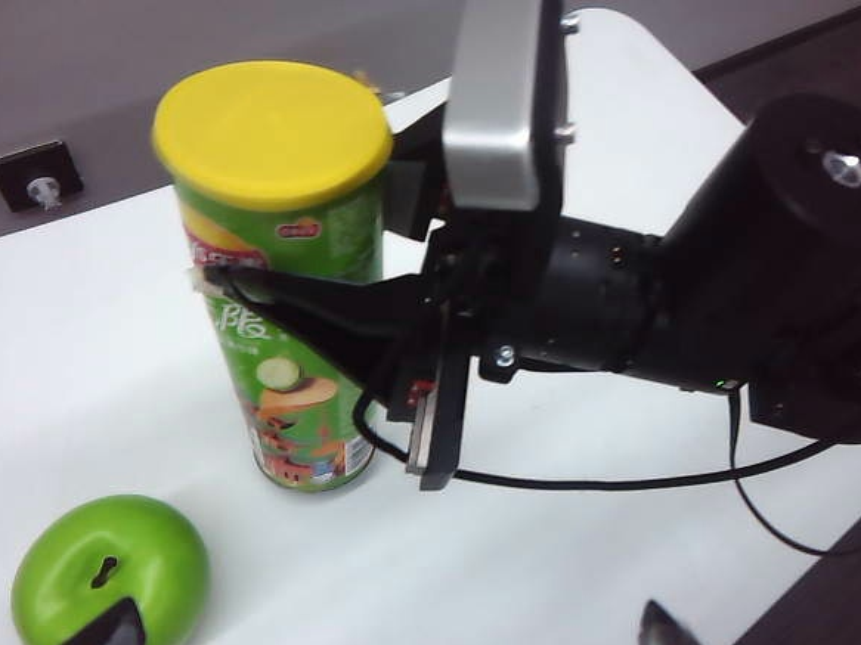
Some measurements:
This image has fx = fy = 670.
> Tearing strips off a print of this image starting at its top, which of the yellow lid or the apple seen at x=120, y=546 is torn away first?
The yellow lid
> If the robot's rightward approach in the camera view was meant to end in line with the apple, which error did it make, stopped short or overshot?
Overshot
> Suppose I mirror this picture across its vertical axis. Would the yellow lid then appear on the left or right?
Right
> Suppose the yellow lid got nudged directly toward the apple. Would it move to the left or right in the image?
Left
> Suppose the picture is drawn on a screen starting at its bottom row. Which shows up first, the yellow lid or the apple?
The apple
